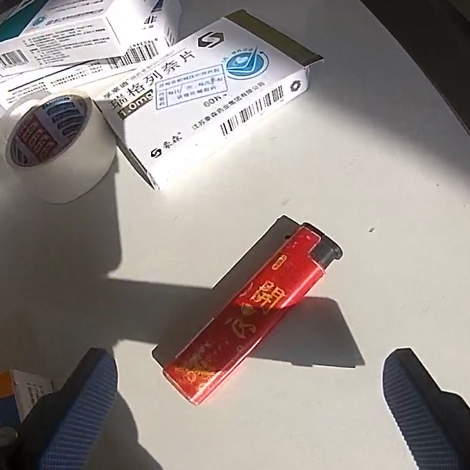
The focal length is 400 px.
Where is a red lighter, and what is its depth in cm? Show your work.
Location: (303, 257)
Endpoints: (178, 390), (325, 236)
Apparent span = sqrt((325 - 178)**2 + (390 - 236)**2) = 213 px
Real span ~ 7.5 cm
Distance from the camera = focal length * real span / apparent span = 400 * 7.5 / 213 = 14.1 cm
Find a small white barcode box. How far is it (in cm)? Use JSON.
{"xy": [160, 33], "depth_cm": 19.8}
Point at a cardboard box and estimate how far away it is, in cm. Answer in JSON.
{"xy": [91, 15], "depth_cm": 16.8}
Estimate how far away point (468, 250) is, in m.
0.141
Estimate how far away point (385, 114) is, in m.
0.174
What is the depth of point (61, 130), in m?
0.195
